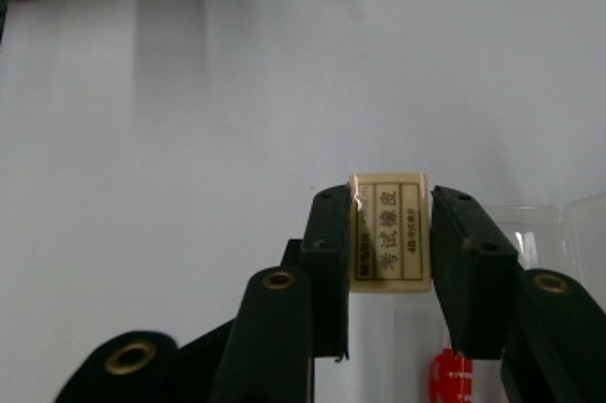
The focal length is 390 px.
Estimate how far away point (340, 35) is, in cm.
22.6
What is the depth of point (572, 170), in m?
0.193
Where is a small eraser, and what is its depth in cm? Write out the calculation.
Pixel: (391, 211)
Endpoints: (390, 175), (390, 292)
Size in pixels = 292 - 175 = 117 px
True size ~ 2.7 cm
Distance = focal length * true size / size in pixels = 390 * 2.7 / 117 = 9.0 cm
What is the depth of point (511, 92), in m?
0.211
